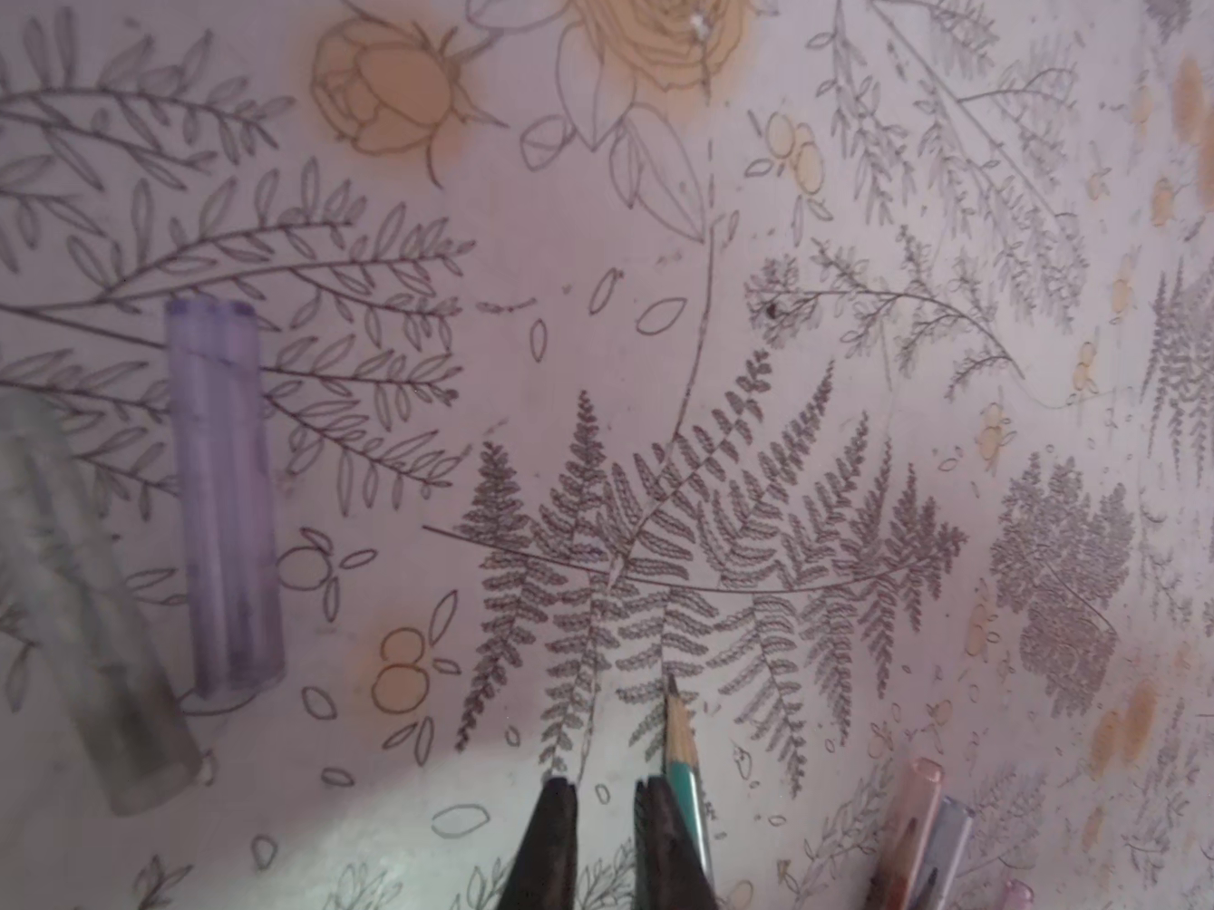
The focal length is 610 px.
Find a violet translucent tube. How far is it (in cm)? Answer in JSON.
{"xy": [224, 503], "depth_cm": 7.8}
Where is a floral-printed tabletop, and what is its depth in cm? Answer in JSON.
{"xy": [893, 172], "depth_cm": 14.1}
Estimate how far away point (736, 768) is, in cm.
13.7
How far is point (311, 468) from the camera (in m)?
0.084
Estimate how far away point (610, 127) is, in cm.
10.1
